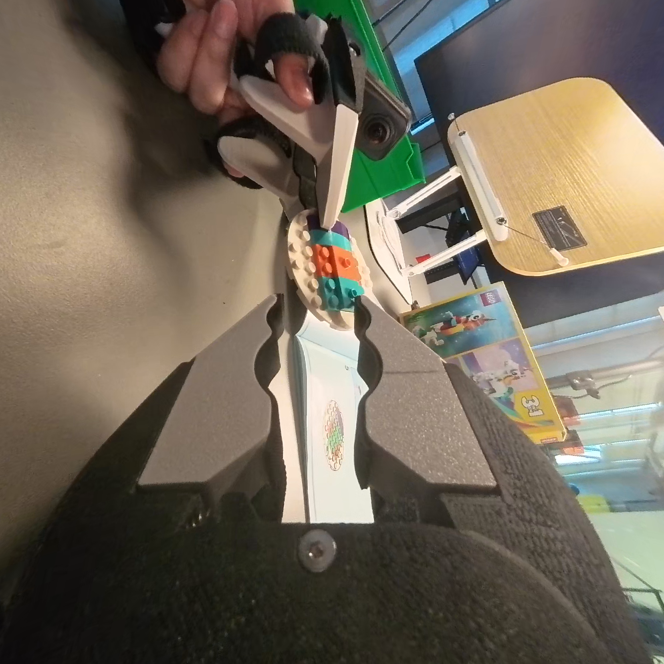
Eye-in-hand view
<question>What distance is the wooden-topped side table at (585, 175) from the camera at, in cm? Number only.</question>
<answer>45.6</answer>
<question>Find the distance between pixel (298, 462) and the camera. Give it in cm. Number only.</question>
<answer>18.9</answer>
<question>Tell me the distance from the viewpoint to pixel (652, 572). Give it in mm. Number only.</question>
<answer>4369</answer>
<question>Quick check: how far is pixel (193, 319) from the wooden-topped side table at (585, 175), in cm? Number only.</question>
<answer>55.4</answer>
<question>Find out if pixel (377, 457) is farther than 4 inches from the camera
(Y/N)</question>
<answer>N</answer>
